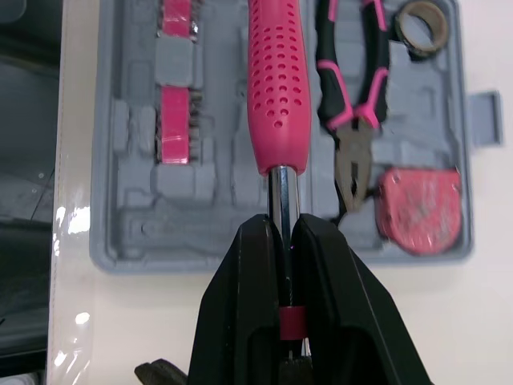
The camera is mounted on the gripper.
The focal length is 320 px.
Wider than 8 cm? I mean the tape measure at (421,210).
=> no
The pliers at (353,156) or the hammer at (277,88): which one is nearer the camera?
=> hammer
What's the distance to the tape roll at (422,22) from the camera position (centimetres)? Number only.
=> 22.5
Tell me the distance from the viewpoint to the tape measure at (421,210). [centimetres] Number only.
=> 19.9
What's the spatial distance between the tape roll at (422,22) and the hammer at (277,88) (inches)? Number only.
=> 7.3
